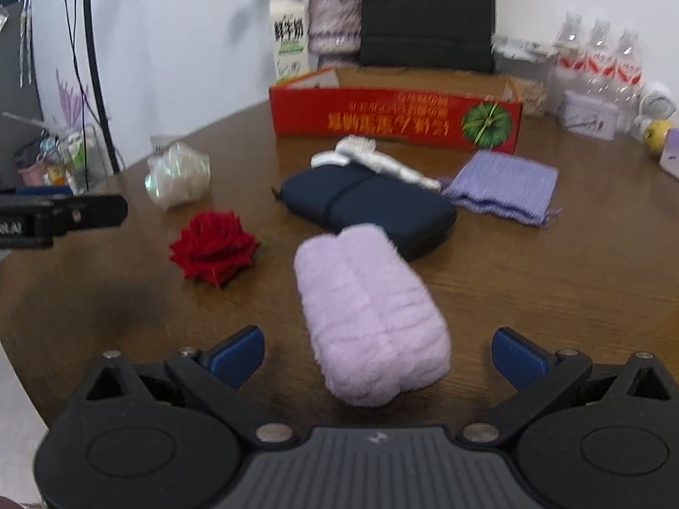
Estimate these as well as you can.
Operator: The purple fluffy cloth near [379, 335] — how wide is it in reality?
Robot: 5 cm
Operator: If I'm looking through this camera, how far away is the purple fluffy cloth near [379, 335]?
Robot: 13 cm
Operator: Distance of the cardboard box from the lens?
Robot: 38 cm
